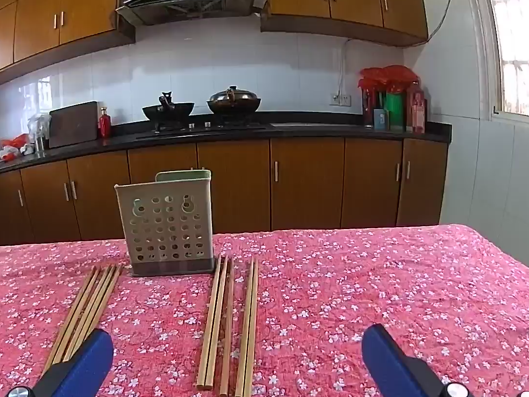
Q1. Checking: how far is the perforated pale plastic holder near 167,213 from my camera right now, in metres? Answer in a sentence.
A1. The range from the camera to the perforated pale plastic holder near 167,213 is 0.40 m.

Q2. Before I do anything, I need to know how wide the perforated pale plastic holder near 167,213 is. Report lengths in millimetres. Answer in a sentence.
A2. The estimated width of the perforated pale plastic holder near 167,213 is 124 mm.

